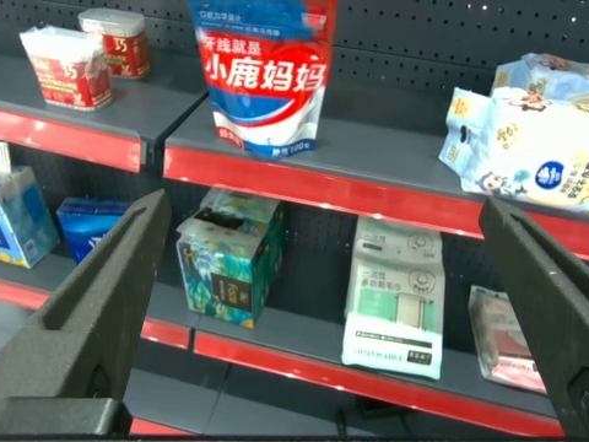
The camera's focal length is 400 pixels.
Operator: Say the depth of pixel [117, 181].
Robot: 87.0 cm
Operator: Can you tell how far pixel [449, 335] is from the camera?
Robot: 78.4 cm
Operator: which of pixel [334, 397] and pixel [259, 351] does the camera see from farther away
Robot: Pixel [334, 397]
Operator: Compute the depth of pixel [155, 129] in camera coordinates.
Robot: 50.3 cm
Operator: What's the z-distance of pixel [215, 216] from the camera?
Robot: 69.6 cm
